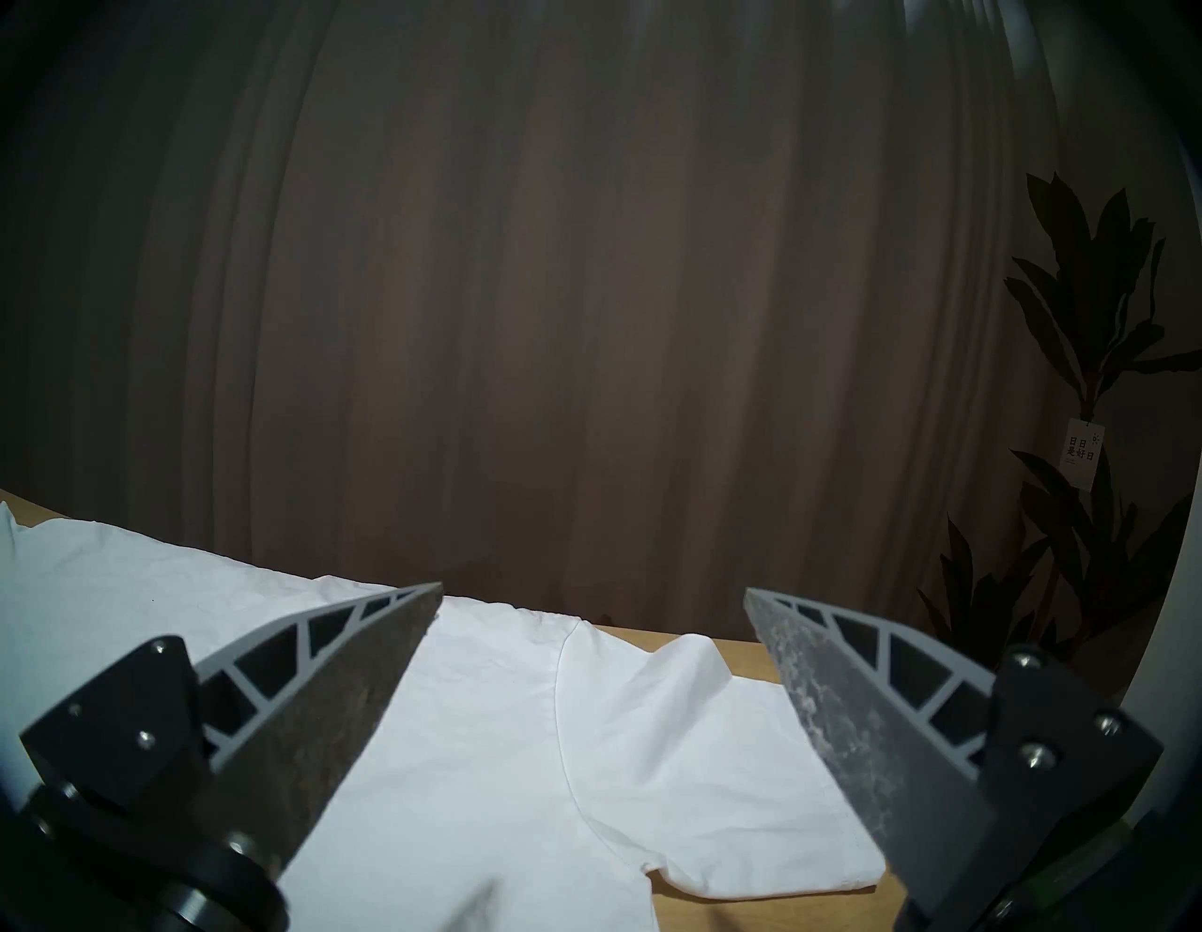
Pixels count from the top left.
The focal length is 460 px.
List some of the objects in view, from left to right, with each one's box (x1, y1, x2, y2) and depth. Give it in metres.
- white t-shirt: [0, 506, 884, 932], 0.220 m
- grey curtain: [0, 0, 1058, 636], 0.888 m

